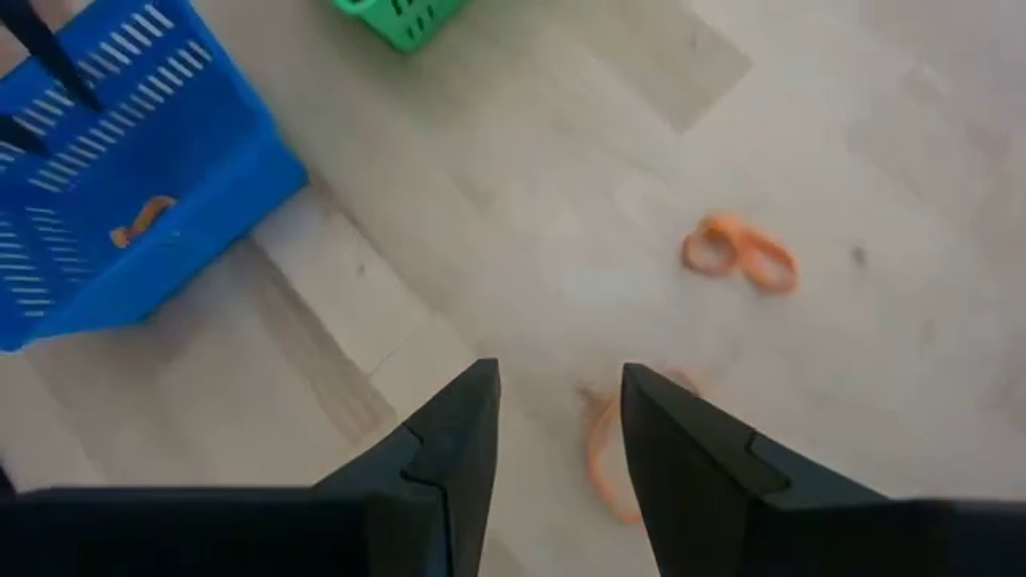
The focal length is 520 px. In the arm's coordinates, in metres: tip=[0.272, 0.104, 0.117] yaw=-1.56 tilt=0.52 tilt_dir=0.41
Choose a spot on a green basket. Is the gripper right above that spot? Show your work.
Green basket: pixel (404, 24)
Spot straight below the gripper: (600, 365)
Gap right in the image ≈ -0.085 m
Gap up in the image ≈ 0.158 m
Image right, in the arm's axes = (cos(yaw), sin(yaw)) = (cos(-1.56), sin(-1.56)) = (0.011, -1.000)
Image up, in the arm's axes = (-sin(yaw), cos(yaw)) = (1.000, 0.011)
Move = gap right × image right + gap up × image up = -0.085 × (0.011, -1.000) + 0.158 × (1.000, 0.011) = (0.157, 0.087) m
Target = tip + move = (0.272, 0.104) + (0.157, 0.087) = (0.429, 0.191) m
Length of the move = √(0.157² + 0.087²) = 0.179 m
Lined up (within 0.02 m)? 0.179 ≥ 0.02, so no
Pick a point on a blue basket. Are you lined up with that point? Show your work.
Blue basket: pixel (180, 141)
Spot straight below the gripper: (600, 365)
Gap right in the image ≈ -0.224 m
Gap up in the image ≈ 0.120 m
Image right, in the arm's axes = (cos(yaw), sin(yaw)) = (cos(-1.56), sin(-1.56)) = (0.011, -1.000)
Image up, in the arm's axes = (-sin(yaw), cos(yaw)) = (1.000, 0.011)
Move = gap right × image right + gap up × image up = -0.224 × (0.011, -1.000) + 0.120 × (1.000, 0.011) = (0.118, 0.225) m
Target = tip + move = (0.272, 0.104) + (0.118, 0.225) = (0.390, 0.329) m
Length of the move = √(0.118² + 0.225²) = 0.254 m
Lined up (within 0.02 m)? 0.254 ≥ 0.02, so no
